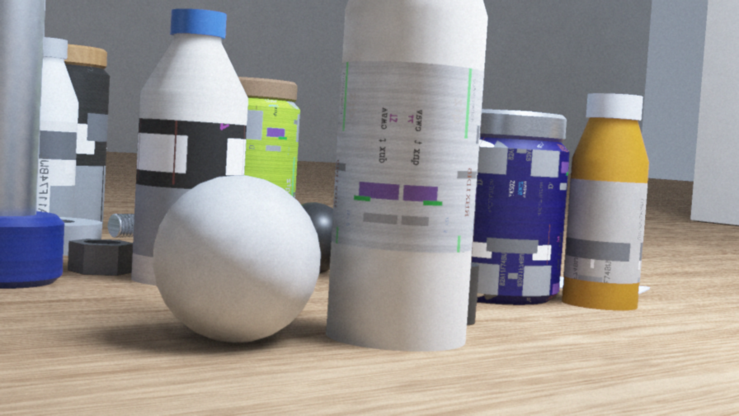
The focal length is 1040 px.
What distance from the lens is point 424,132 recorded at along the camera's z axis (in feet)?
1.352

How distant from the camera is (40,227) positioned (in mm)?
517

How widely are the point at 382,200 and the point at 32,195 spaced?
0.213m

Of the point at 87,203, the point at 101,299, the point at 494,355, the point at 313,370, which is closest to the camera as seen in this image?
the point at 313,370

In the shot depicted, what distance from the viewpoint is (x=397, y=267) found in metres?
0.415

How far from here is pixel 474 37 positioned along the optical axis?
421 mm

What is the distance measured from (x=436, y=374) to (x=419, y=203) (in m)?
0.072

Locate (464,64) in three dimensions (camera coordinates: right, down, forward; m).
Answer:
(0.038, -0.058, 0.418)

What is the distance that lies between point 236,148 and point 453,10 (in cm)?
19.0

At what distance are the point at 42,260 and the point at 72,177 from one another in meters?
0.230

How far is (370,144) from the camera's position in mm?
416

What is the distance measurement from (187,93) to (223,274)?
0.189 m

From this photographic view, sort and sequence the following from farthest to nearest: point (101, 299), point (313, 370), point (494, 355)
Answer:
point (101, 299)
point (494, 355)
point (313, 370)

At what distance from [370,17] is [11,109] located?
0.206 meters

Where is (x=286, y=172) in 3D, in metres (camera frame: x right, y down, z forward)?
(-0.062, -0.026, 0.774)

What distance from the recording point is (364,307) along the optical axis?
0.419 m

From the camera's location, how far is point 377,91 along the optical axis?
414mm

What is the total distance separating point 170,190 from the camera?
0.549m

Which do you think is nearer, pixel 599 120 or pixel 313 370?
pixel 313 370

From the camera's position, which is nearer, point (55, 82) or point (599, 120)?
point (599, 120)

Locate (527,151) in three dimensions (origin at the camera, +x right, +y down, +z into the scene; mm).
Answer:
(84, -30, 553)

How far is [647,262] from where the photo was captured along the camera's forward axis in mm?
858

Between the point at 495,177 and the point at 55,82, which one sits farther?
the point at 55,82
